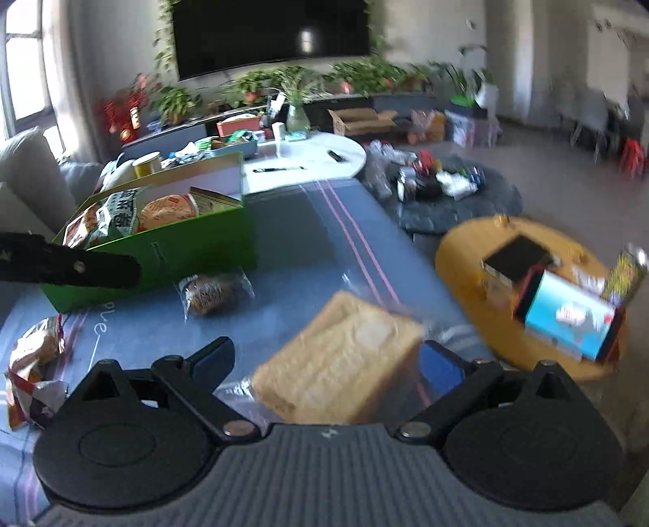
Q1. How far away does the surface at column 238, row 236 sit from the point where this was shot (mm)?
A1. 272

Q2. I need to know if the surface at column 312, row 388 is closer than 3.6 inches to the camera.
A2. no

